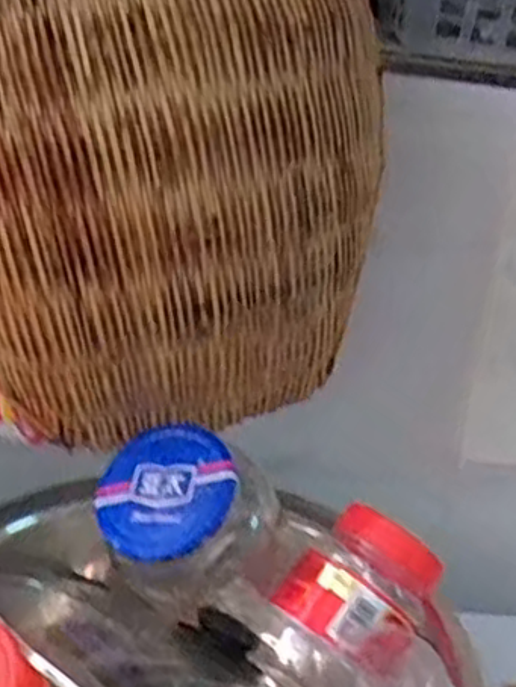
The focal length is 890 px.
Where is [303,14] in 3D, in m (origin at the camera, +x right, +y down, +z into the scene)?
(0.024, -0.175, 0.470)

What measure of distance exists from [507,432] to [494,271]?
0.139 m

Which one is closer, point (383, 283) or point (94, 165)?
point (94, 165)

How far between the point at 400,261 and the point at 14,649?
382mm

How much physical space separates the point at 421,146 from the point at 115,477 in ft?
0.992

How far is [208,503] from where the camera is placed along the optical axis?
49.5 centimetres

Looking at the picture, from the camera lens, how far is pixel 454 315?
66.8 cm

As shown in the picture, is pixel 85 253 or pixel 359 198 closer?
pixel 85 253

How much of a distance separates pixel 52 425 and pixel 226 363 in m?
0.108

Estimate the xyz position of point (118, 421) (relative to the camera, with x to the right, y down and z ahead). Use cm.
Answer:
(-8.1, 4.6, 52.4)

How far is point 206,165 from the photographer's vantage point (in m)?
0.457

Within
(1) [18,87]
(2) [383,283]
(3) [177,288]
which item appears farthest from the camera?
(2) [383,283]

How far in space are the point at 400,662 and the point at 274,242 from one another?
23.9cm

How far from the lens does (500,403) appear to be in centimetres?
69.6

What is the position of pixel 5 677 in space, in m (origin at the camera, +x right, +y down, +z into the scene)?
(-0.113, 0.149, 0.402)

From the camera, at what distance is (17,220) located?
449mm

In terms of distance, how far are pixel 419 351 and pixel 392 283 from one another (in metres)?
0.062

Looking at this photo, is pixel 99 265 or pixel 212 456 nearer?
pixel 99 265

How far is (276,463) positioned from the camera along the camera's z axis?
0.726m

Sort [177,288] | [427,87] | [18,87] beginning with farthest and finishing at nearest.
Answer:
[427,87] → [177,288] → [18,87]

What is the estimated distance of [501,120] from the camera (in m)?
0.598

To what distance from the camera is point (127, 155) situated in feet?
1.462

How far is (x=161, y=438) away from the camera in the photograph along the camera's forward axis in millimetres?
529
